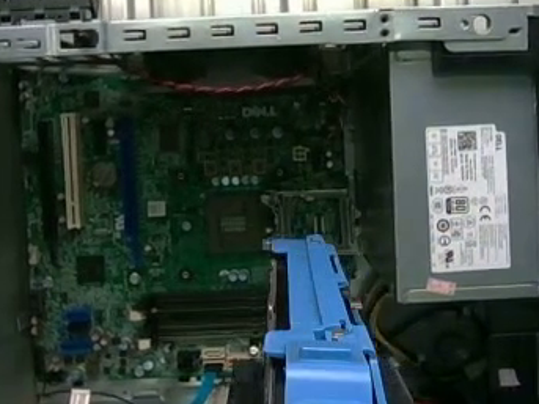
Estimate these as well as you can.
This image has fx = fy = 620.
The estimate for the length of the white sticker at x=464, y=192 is 8 centimetres.
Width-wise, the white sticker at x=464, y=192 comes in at 4 centimetres.
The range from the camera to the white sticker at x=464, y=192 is 33 centimetres.
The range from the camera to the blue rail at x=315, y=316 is 16 centimetres.
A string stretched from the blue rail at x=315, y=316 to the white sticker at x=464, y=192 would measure 19 centimetres.
